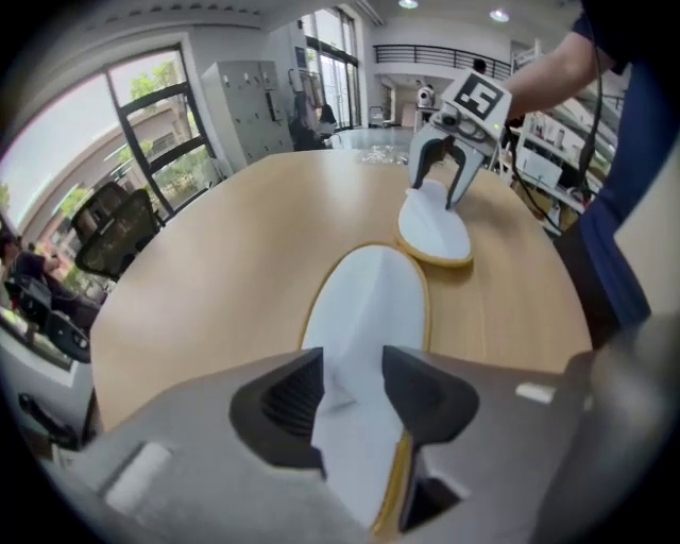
Give me the range from the camera to the spot at pixel column 351, row 189.
A: 42.5 centimetres B: 14.8 centimetres C: 21.0 centimetres D: 29.9 centimetres
-> D
Which of the spot at pixel column 234, row 276 and the spot at pixel column 385, row 142 is at the front, depth-wise?
A: the spot at pixel column 234, row 276 B: the spot at pixel column 385, row 142
-> A
Work out how far the spot at pixel column 253, row 284 is from the camera's viewpoint.
A: 17.4 centimetres B: 11.9 centimetres
-> A
Can you see whether the spot at pixel column 224, row 358 or the spot at pixel column 273, row 281 is farther from the camera?
A: the spot at pixel column 224, row 358 B: the spot at pixel column 273, row 281
-> B
depth of the spot at pixel column 234, row 269
A: 40.8 centimetres B: 9.0 centimetres C: 4.2 centimetres D: 19.2 centimetres
-> D
